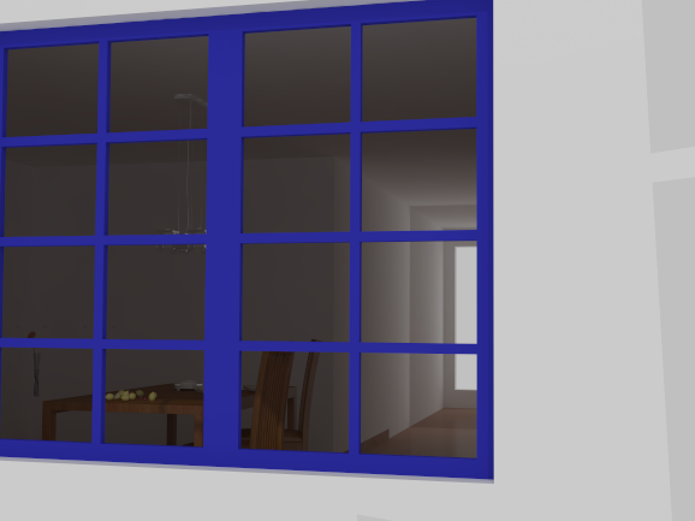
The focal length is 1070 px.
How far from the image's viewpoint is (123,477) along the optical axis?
10.8 feet

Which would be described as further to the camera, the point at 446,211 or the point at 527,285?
the point at 446,211

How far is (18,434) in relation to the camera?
887cm

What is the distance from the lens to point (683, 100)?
2.99 meters

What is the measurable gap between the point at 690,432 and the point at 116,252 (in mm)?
6695

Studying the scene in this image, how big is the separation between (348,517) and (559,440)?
0.65m

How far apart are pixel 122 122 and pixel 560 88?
15.0 ft

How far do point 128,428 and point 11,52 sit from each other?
4342mm

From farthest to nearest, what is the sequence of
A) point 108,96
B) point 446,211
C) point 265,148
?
point 446,211 > point 265,148 > point 108,96

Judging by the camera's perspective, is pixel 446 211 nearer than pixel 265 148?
No

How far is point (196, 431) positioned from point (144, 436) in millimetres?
3616

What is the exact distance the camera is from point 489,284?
3.16 m

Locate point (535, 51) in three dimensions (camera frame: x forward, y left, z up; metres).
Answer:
(3.09, -0.54, 0.60)

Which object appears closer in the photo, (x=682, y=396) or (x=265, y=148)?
(x=682, y=396)

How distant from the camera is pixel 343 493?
3.13 metres

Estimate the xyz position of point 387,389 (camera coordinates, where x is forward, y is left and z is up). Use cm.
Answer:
(1078, -40, -130)

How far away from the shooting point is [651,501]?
295 cm

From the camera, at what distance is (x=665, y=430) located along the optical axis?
295 cm

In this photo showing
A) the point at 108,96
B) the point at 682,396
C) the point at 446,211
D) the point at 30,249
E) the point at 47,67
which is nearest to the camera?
the point at 682,396

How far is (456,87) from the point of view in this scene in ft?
19.9

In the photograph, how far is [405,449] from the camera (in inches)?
390

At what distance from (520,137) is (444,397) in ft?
39.7

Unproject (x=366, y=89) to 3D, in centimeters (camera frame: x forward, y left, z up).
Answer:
(613, -11, 98)
